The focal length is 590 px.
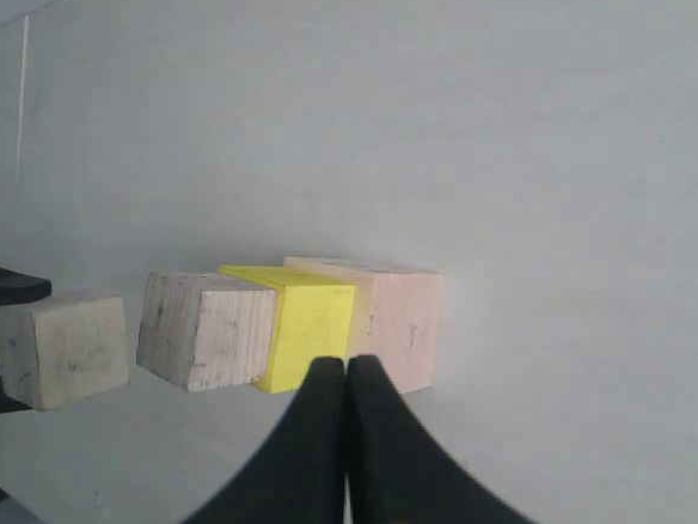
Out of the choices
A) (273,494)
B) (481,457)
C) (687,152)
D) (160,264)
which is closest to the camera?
(273,494)

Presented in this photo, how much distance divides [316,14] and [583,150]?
0.891 ft

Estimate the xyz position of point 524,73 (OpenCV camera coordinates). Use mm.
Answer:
(117, -126, 392)

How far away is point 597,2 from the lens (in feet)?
1.194

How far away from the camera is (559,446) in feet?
1.223

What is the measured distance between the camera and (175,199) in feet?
2.082

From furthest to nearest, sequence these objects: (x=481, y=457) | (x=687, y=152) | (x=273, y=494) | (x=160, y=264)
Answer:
1. (x=160, y=264)
2. (x=481, y=457)
3. (x=687, y=152)
4. (x=273, y=494)

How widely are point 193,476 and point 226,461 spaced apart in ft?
0.181

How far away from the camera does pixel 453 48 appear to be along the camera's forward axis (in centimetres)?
42.6

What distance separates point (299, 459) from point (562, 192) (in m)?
0.334

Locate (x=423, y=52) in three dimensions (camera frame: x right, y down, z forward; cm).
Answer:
(5.7, -15.9, 44.2)

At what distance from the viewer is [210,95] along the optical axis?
0.603 meters

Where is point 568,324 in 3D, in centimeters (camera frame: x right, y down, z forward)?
(13.6, 3.9, 37.1)

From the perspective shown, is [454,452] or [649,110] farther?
[454,452]

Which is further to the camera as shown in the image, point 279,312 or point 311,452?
point 279,312

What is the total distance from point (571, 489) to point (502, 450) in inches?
1.82

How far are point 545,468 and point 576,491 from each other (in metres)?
0.021

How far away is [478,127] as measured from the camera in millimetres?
412

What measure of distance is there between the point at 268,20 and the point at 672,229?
0.396 m

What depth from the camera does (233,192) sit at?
0.574m

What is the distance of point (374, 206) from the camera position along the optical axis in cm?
46.6

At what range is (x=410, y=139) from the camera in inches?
17.60

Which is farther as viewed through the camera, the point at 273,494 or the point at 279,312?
the point at 279,312
